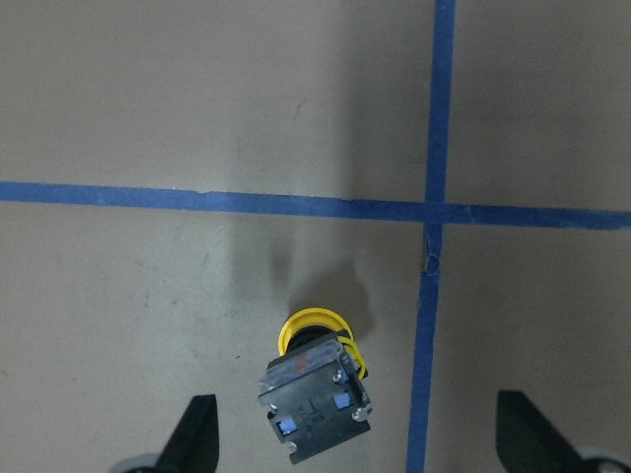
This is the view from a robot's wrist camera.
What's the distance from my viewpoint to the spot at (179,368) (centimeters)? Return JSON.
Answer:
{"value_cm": 24.2}
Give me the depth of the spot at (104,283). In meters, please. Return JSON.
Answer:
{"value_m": 0.236}
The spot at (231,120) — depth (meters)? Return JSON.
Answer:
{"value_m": 0.227}
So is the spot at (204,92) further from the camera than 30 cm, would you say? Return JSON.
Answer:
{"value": false}
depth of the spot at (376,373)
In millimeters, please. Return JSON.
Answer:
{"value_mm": 243}
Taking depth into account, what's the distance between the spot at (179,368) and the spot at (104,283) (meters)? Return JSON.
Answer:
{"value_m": 0.059}
